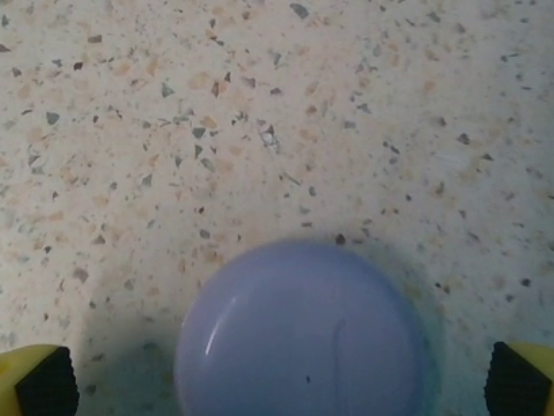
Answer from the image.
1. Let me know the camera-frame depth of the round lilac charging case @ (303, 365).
~0.101 m
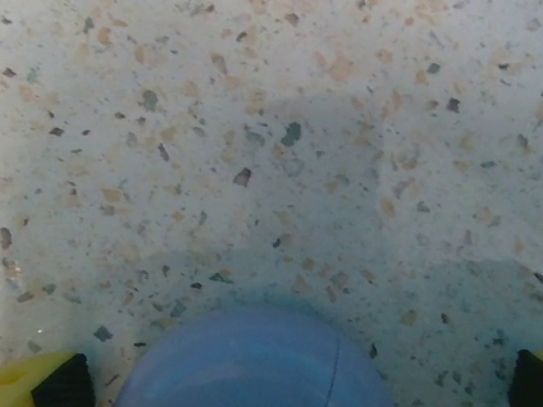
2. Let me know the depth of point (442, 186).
~0.091 m
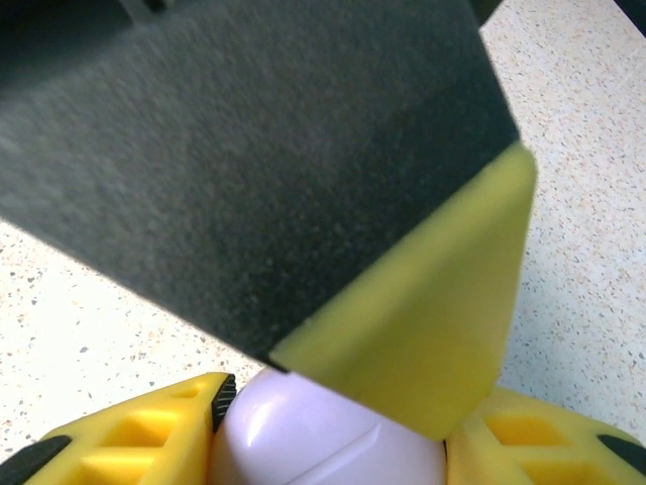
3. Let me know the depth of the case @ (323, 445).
~0.072 m
